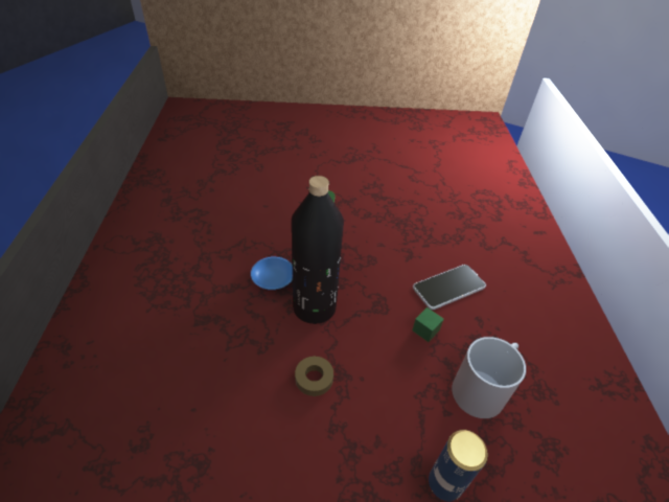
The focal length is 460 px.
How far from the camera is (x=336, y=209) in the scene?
2.426 feet

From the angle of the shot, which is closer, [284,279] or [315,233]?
[315,233]

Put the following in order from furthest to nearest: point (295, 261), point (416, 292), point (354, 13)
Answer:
point (354, 13)
point (416, 292)
point (295, 261)

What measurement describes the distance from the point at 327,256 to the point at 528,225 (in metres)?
0.624

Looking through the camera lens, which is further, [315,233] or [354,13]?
[354,13]

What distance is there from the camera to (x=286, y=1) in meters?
1.302

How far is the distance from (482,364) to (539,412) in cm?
12.1

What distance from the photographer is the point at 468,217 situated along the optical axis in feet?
3.771

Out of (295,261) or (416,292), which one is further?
(416,292)

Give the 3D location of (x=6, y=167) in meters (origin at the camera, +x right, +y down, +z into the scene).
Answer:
(-1.663, -0.422, 2.314)

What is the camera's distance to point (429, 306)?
93.2cm

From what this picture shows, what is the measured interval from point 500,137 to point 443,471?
110.3 centimetres

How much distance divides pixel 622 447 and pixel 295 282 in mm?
614

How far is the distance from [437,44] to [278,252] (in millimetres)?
852

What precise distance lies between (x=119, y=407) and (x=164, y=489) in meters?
0.164

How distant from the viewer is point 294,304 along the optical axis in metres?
0.892

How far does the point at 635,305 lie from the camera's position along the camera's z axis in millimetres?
1030

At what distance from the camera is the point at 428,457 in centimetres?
72.4

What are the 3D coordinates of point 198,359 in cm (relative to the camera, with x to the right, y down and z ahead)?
(-24.7, 19.6, 82.6)

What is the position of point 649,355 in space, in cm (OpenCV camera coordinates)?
(67.7, 22.4, 98.0)

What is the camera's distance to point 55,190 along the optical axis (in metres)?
0.884

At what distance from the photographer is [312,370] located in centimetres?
82.2

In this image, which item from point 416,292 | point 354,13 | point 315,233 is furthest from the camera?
point 354,13
